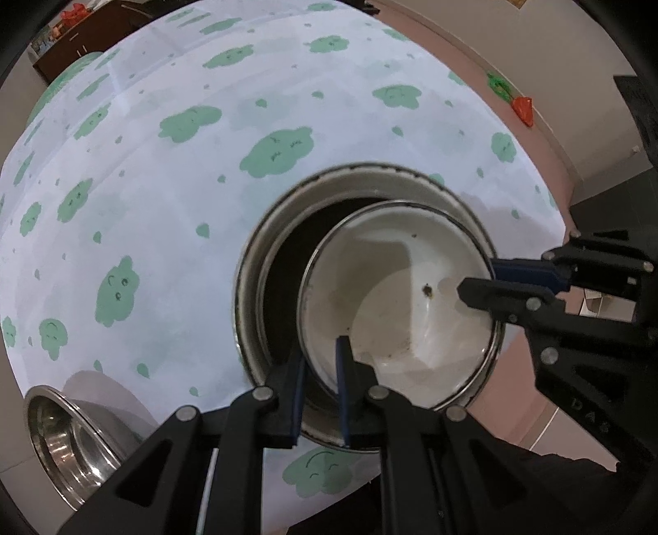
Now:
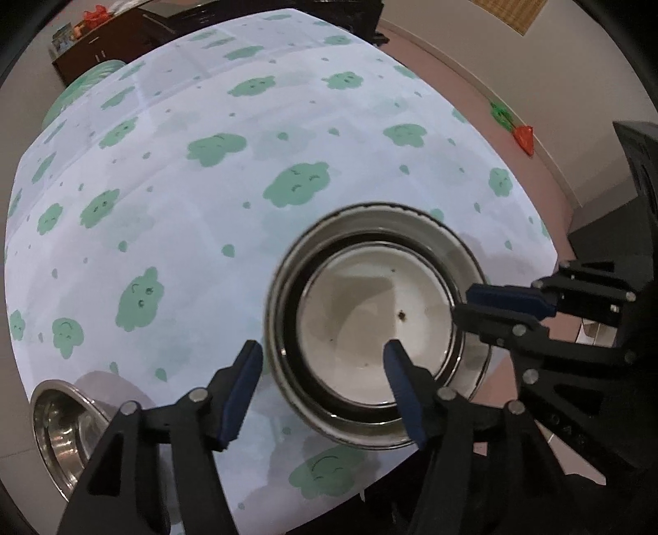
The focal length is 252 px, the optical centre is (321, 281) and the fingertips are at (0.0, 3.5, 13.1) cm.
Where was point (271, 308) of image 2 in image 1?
[241, 286]
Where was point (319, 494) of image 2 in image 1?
[315, 491]
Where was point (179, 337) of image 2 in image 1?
[158, 329]
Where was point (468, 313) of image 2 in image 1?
[477, 289]
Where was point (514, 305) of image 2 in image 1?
[526, 279]
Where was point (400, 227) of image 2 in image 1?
[395, 191]
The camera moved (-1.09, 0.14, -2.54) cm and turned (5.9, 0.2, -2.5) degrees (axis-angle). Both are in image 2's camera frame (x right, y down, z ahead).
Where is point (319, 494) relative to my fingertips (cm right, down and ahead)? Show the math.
Match in image 1: (315, 491)
Lens distortion: large, but it has little effect on this depth
Corrected for the turn = (315, 491) rotated by (-5.9, -0.2, 2.5) degrees = (303, 539)
Disparity in y = 539 - 494 = 45 px
Pixels from centre = 539 - 281 = 258 px
Depth = (focal length · move down - pixels from centre · move ahead) / disparity = (252 · 0.14 - 258 · (-2.54)) / 45 = (35.28 - (-655.32)) / 45 = 690.6 / 45 = 15.3 cm
Right of the camera ≈ -0.2 cm
Down from the camera ≈ 17.5 cm
Offset = (right, down, depth) - fingertips = (-0.2, 17.5, 15.3) - (0.0, 3.5, 13.1) = (-0.2, 14.0, 2.2) cm
Is that point where the fingertips would close? no
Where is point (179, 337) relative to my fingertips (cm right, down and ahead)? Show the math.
Match in image 1: (158, 329)
Lens distortion: too large to triangulate
Depth by eye ≈ 18.9 cm
Right of the camera ≈ -12.3 cm
Down from the camera ≈ 4.8 cm
Offset = (right, down, depth) - fingertips = (-12.3, 4.8, 18.9) - (0.0, 3.5, 13.1) = (-12.3, 1.3, 5.8) cm
Is that point where the fingertips would close? no
